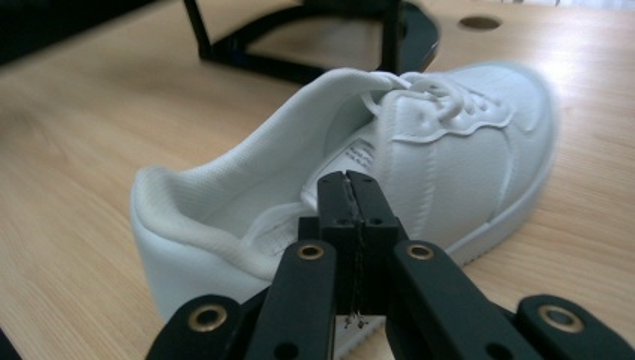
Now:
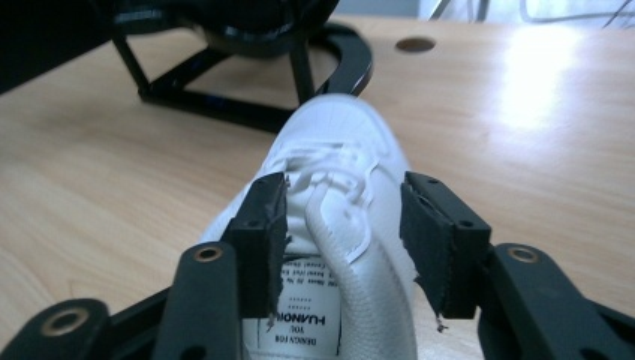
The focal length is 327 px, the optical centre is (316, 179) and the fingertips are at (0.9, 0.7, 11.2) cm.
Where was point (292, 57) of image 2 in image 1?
[384, 17]
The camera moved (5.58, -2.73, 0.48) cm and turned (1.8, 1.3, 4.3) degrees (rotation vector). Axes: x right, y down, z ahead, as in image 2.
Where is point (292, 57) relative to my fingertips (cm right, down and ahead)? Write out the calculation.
Same point in image 1: (384, 17)
Lens distortion: small
Without the rotation = (384, 17) rotated by (-1.8, -1.3, -4.3) degrees = (364, 26)
Parallax in x = 364 - 292 = 72 px
Pixels from centre = 364 - 316 = 48 px
Depth = (focal length · move right - pixels from centre · move ahead) / parallax = (327 · 5.58 - 48 · 0.48) / 72 = (1824.66 - 23.04) / 72 = 1801.62 / 72 = 25.0 cm
Right of the camera = (x - centre x) · depth / focal length = (292 - 316) · 25.0 / 327 = -1.8 cm
Down from the camera = (y - centre y) · depth / focal length = (57 - 179) · 25.0 / 327 = -9.3 cm
Offset = (right, down, depth) - fingertips = (-1.8, -9.3, 25.0) - (0.9, 0.7, 11.2) = (-2.7, -10.0, 13.8) cm
Would the fingertips close on that exact spot? no
